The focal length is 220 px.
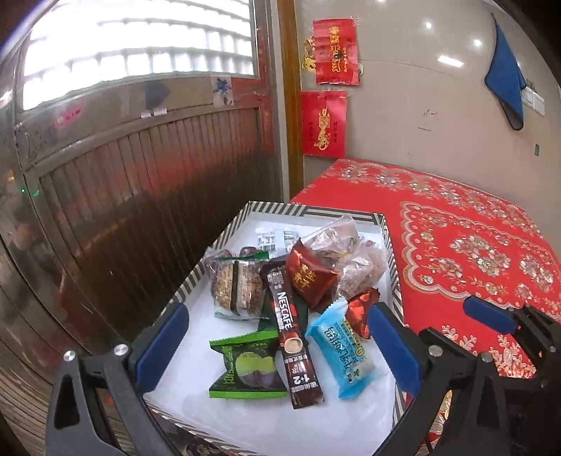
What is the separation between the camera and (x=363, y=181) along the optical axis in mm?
524

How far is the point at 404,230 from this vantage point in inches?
13.18

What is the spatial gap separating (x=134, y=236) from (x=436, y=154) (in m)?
0.92

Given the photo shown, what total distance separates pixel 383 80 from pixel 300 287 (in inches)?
29.67

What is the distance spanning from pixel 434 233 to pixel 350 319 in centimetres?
27.5

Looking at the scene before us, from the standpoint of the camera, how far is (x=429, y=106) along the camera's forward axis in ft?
1.60

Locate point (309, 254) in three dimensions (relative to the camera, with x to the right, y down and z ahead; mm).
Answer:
(35, 14, 234)

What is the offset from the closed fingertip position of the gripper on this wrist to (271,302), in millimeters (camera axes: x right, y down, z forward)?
(-5, 25, 75)

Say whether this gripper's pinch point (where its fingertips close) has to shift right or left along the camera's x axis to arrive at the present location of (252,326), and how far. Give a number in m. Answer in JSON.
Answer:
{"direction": "left", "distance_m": 0.025}

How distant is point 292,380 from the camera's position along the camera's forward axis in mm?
153

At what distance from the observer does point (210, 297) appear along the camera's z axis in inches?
9.49

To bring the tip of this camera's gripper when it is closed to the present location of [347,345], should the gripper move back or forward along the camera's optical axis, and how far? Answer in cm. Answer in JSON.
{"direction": "forward", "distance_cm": 2.0}

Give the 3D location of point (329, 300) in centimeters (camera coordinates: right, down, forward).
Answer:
(5.2, 5.9, 20.5)

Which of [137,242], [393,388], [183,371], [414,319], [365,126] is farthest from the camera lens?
[365,126]

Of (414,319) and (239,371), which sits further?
(414,319)

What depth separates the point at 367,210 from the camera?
39.6cm

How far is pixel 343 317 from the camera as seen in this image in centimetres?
16.5

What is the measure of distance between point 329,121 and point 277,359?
2.516 feet

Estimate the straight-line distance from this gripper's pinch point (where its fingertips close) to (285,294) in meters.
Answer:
0.08

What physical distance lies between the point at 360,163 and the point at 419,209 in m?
0.33

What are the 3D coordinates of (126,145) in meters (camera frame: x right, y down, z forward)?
(-0.255, -0.163, 0.272)

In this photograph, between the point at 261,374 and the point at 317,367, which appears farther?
the point at 317,367

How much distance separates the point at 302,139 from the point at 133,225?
0.68 metres

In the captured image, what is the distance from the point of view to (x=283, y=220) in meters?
0.36

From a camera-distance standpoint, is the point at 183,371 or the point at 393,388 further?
the point at 183,371

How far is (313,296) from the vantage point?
21.2 centimetres

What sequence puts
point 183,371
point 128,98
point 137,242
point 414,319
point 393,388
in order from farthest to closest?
point 137,242
point 128,98
point 414,319
point 183,371
point 393,388
